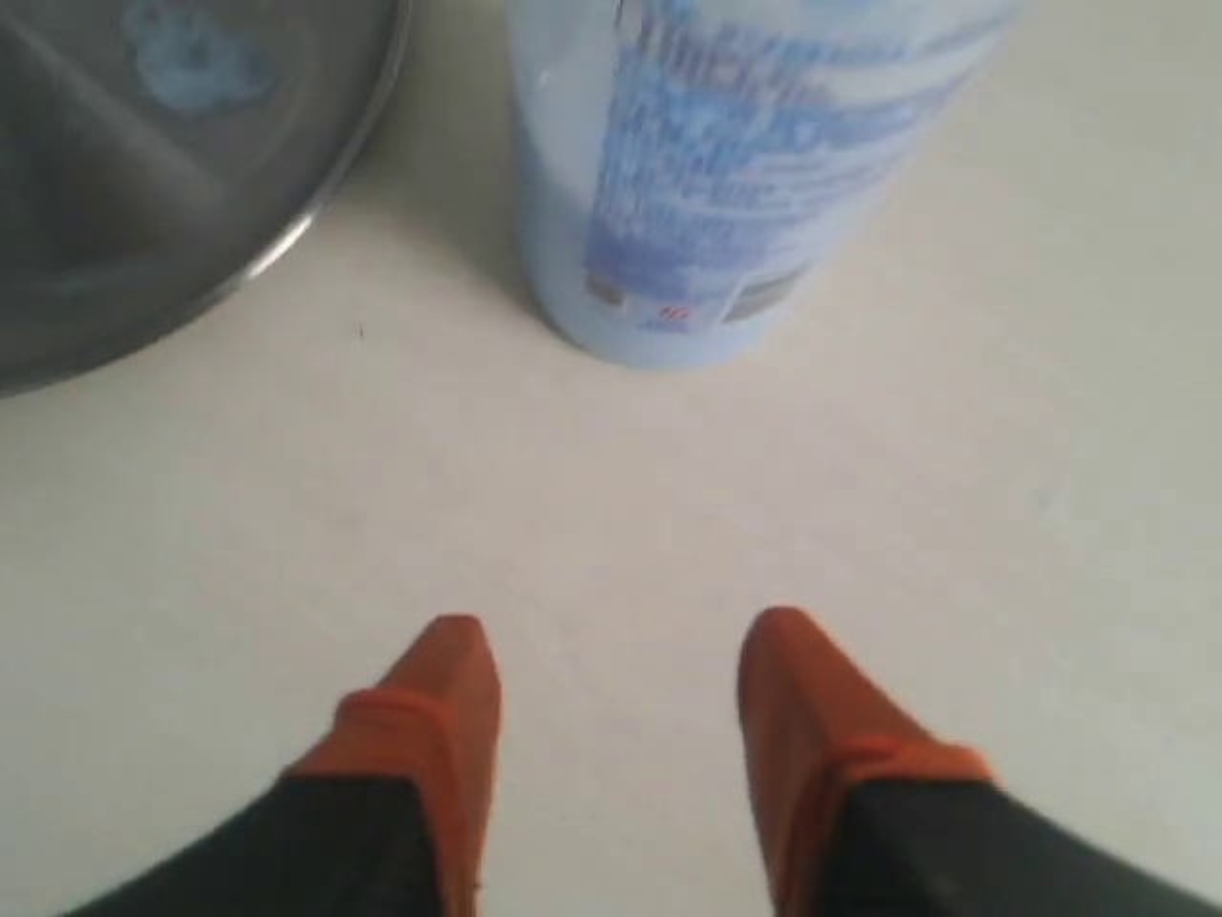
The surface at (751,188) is 11.7 cm above the work surface.
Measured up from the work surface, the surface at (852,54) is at 15.5 cm.
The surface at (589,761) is 0.0 cm above the work surface.
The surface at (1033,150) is 0.0 cm above the work surface.
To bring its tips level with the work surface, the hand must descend 14.1 cm.
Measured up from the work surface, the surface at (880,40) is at 15.7 cm.
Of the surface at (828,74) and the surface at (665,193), the surface at (828,74) is higher.
